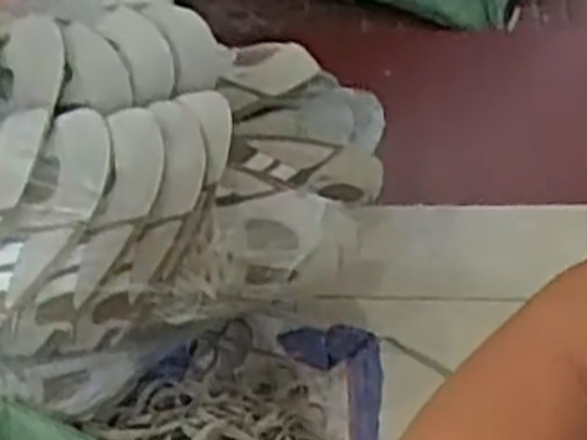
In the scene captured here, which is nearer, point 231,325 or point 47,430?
point 47,430

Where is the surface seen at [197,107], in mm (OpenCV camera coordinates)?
(-78, -91, 833)

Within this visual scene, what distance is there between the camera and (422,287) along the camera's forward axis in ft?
3.599

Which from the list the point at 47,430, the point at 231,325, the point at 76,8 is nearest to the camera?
the point at 47,430

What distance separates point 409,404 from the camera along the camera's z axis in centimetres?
100.7

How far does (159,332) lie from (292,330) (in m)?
0.176

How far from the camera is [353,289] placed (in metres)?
1.089

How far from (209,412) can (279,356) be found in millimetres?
133

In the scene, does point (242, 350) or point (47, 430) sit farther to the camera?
point (242, 350)

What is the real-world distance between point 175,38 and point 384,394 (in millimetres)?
405

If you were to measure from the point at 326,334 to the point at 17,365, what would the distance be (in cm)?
32.3

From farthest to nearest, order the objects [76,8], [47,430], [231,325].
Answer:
1. [231,325]
2. [76,8]
3. [47,430]

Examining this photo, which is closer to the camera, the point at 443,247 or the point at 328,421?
the point at 328,421

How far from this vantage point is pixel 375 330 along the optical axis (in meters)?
1.063

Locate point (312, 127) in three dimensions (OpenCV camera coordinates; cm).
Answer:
(2.0, -9.6, 107.1)

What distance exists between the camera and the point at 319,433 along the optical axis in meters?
0.945

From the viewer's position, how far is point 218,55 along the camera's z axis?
932mm

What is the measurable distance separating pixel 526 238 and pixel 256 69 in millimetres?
358

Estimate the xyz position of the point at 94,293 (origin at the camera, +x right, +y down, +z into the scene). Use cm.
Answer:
(-16.0, 5.9, 81.1)

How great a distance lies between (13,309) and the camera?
80.3cm

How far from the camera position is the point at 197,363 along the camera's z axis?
102.6 centimetres

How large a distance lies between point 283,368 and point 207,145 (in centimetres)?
28.1

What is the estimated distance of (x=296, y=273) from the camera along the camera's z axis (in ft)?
2.898
